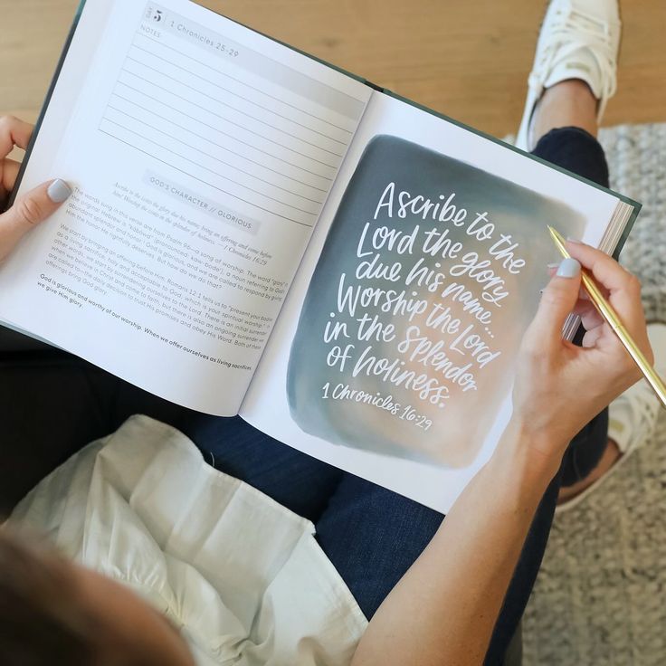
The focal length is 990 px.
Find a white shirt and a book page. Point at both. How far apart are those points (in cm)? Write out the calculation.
White shirt: at (197, 549), depth ≈ 64.1 cm
Book page: at (418, 304), depth ≈ 61.6 cm
Difference in the image plane ≈ 21.1 cm
Depth difference = 64.1 - 61.6 = 2.5 cm
Straight-line distance = sqrt(difference in the image plane^2 + depth difference^2) = sqrt(21.1^2 + 2.5^2) = 21.2 cm
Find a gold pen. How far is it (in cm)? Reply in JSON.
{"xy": [615, 324], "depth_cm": 56.4}
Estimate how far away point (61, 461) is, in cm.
66.5
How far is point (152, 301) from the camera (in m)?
0.602
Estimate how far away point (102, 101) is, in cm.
58.8
